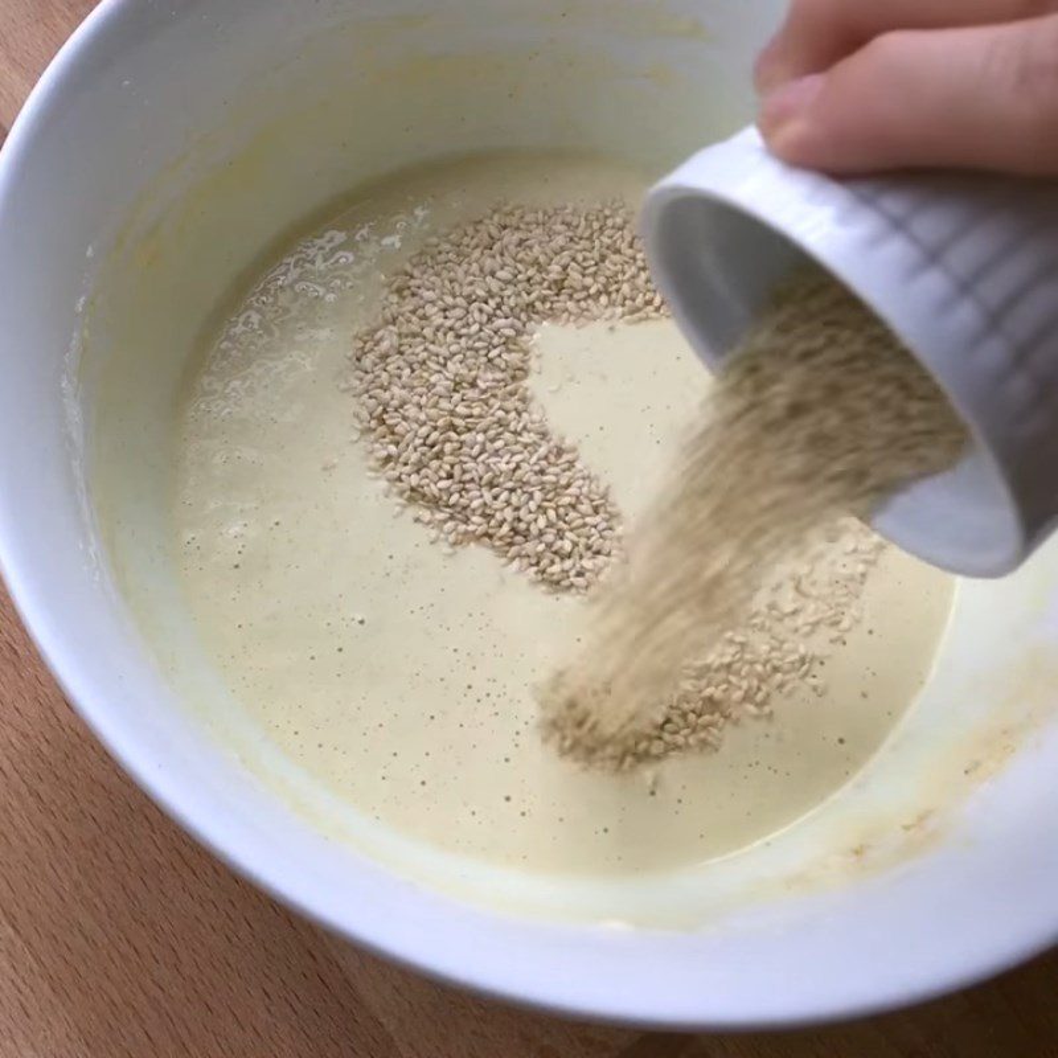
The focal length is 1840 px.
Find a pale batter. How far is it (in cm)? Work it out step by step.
Pixel: (460, 620)
Opposite edges: (217, 340), (757, 837)
Span in the image = √((757 - 217)² + (837 - 340)²) = 734 px
Actual span ≈ 13.3 cm
Depth = focal length · actual span / span in the image = 1840 · 13.3 / 734 = 33.3 cm
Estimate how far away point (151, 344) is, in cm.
33.4
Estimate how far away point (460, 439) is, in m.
0.342
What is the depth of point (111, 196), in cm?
30.9
